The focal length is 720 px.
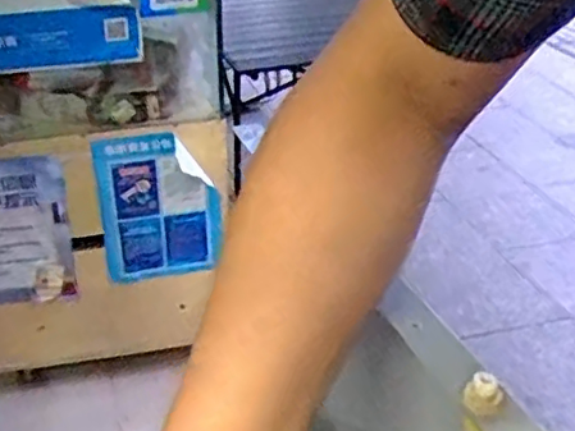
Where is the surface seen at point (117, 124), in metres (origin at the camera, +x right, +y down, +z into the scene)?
(-0.273, -0.145, 1.130)

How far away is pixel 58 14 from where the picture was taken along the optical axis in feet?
3.366

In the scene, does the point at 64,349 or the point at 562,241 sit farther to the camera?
the point at 562,241

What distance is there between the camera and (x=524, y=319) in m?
1.827

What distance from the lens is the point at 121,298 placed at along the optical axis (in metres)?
1.263

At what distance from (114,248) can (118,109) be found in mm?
247

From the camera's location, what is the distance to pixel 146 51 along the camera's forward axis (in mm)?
1112

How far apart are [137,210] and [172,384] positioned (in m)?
0.349

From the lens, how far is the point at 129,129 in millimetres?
1134

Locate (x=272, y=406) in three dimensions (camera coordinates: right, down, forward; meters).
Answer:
(-0.008, 0.088, 0.337)

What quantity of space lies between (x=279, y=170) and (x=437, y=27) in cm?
10.0

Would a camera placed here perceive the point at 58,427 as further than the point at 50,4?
Yes

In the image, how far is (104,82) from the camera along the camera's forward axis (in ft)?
3.646

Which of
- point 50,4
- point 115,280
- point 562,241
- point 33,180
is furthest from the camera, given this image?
point 562,241

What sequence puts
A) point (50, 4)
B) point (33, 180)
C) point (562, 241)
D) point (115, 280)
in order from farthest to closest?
point (562, 241)
point (115, 280)
point (33, 180)
point (50, 4)

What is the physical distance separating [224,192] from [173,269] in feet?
0.615

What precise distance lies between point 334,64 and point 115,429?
3.354ft

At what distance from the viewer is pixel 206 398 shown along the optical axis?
1.093 ft

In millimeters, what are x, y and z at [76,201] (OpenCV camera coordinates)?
(-350, -23, 1164)

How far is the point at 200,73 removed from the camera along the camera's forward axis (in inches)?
46.77

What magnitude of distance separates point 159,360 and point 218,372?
3.511ft

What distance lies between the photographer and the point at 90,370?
1.336 metres

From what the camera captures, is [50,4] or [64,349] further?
[64,349]
